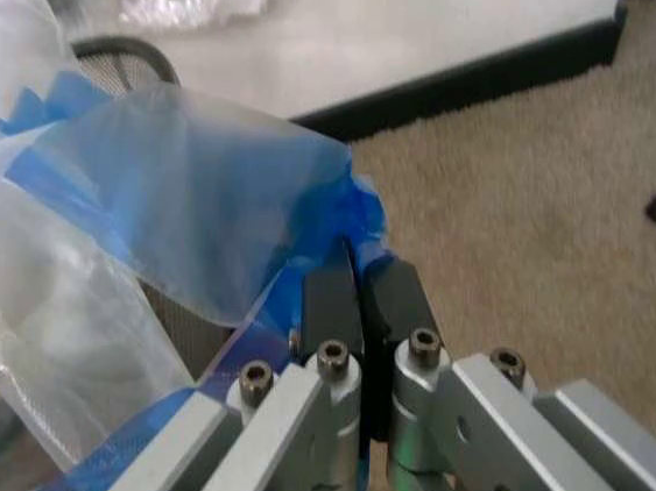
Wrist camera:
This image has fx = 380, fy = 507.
Between the point at x=551, y=335 and the point at x=301, y=43, which is further from where the shot was taken?
A: the point at x=551, y=335
B: the point at x=301, y=43
Answer: B: the point at x=301, y=43
Between the point at x=218, y=47 and the point at x=613, y=376, which is further from where the shot was taken?
A: the point at x=613, y=376
B: the point at x=218, y=47
Answer: B: the point at x=218, y=47
Between the point at x=355, y=311 and the point at x=436, y=148, which is further from where the shot was taken?
A: the point at x=355, y=311
B: the point at x=436, y=148
Answer: B: the point at x=436, y=148
I'd like the distance from the camera to the point at x=445, y=125.
A: 33.8cm
B: 50.4cm
Answer: B: 50.4cm
